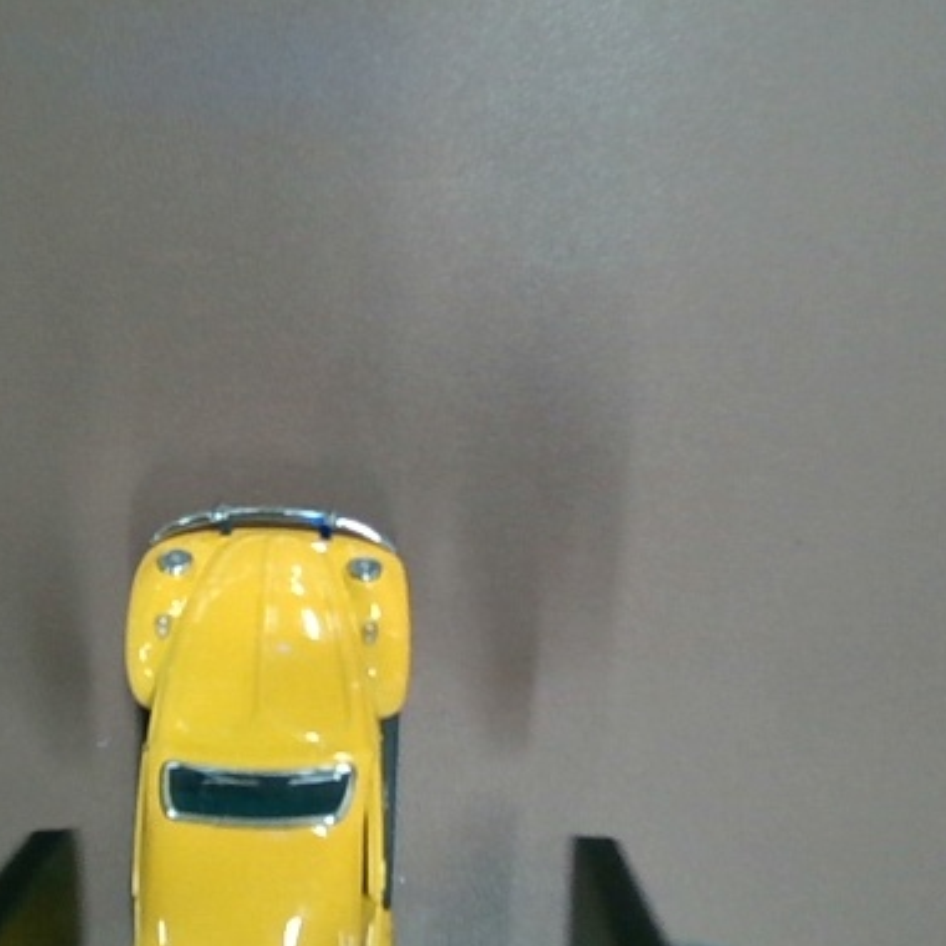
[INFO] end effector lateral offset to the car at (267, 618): 0.9 cm left
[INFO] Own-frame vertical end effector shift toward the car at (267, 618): up
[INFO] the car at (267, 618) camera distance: 14.9 cm
